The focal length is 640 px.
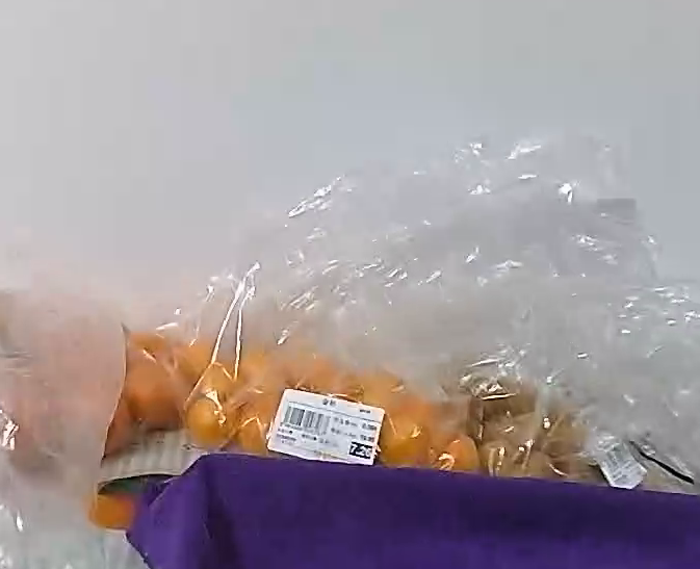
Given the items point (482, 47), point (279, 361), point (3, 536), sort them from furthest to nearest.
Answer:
point (482, 47)
point (279, 361)
point (3, 536)

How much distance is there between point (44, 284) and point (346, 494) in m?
0.259

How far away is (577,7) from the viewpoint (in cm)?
38.9

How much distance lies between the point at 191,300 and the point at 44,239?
11.3 centimetres

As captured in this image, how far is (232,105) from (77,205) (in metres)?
0.116

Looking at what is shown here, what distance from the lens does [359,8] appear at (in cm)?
37.7

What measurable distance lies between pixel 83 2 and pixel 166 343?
22.8 centimetres

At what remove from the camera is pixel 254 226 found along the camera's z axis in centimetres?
38.7

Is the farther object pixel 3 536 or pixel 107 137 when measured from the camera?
pixel 107 137

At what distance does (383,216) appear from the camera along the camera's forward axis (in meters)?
0.378

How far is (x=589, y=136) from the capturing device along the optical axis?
419mm

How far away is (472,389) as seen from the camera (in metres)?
0.390

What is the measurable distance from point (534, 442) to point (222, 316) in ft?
0.633

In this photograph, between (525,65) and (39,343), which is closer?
(39,343)

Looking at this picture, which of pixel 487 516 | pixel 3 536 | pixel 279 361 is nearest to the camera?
pixel 3 536

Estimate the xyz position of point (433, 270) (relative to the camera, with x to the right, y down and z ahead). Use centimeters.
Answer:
(5.1, -0.9, 39.7)

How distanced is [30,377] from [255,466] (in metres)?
0.119

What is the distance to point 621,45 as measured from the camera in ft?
1.312

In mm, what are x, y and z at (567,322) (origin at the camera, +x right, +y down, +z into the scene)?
(142, 20, 404)

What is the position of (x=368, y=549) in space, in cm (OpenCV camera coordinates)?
(0.9, 11.9, 27.0)

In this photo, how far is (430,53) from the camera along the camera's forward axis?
1.282ft

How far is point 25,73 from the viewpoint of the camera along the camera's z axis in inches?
14.15

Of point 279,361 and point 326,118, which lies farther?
point 326,118
